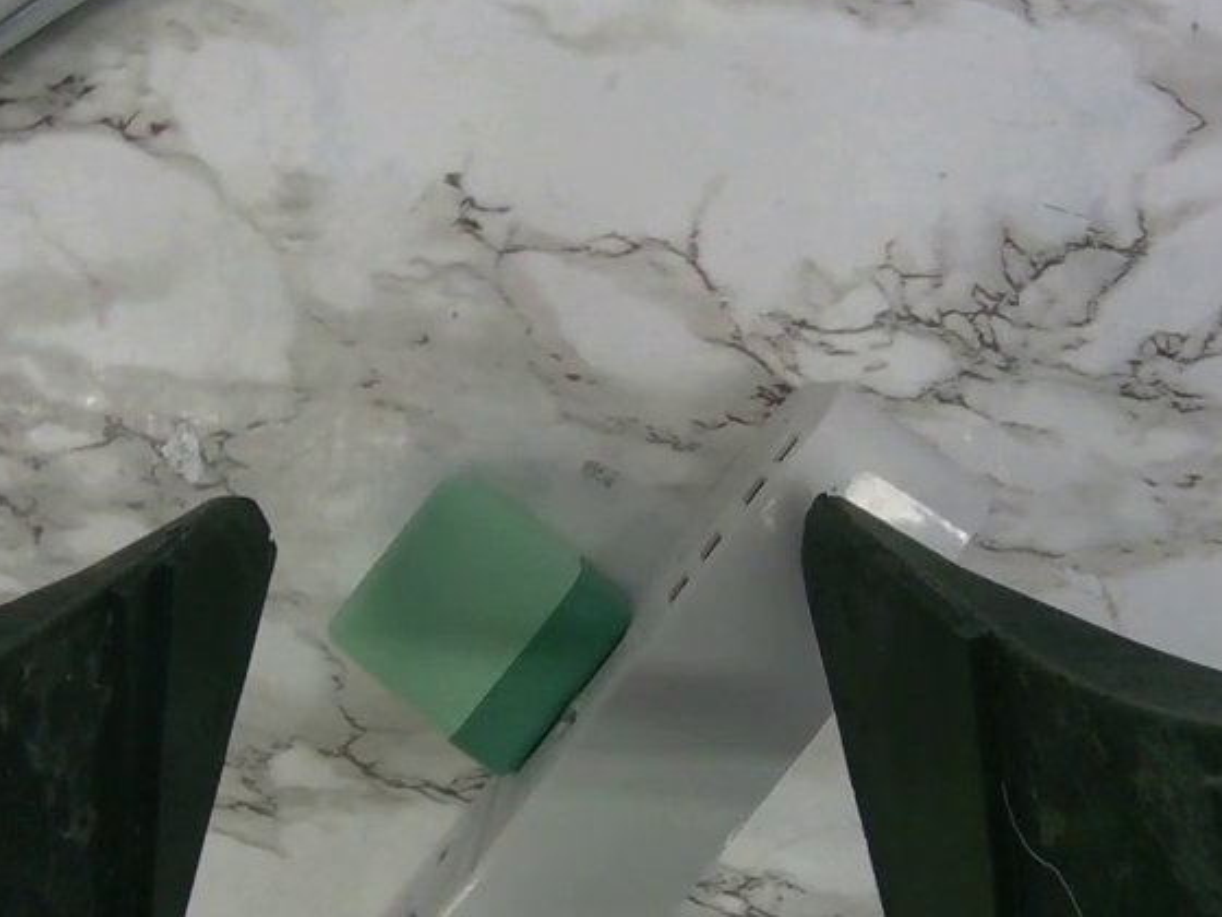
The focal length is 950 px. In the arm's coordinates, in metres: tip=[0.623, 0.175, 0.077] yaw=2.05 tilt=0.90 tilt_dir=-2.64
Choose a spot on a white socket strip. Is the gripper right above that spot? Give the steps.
White socket strip: at (588, 839)
Going straight down, the gripper lands at: (551, 495)
Error right in the image ≈ 0.008 m
Error up in the image ≈ -0.054 m
Image right, in the arm's axes = (cos(yaw), sin(yaw)) = (cos(2.05), sin(2.05)) = (-0.461, 0.887)
Image up, in the arm's axes = (-sin(yaw), cos(yaw)) = (-0.887, -0.461)
Move = error right * image right + error up * image up = 0.008 * (-0.461, 0.887) + (-0.054) * (-0.887, -0.461) = (0.044, 0.032) m
Target = tip + move = (0.623, 0.175) + (0.044, 0.032) = (0.667, 0.207) m
Length of the move = sqrt(0.044^2 + 0.032^2) = 0.054 m
Lined up (within 0.02 m)? 0.054 >= 0.02, so no
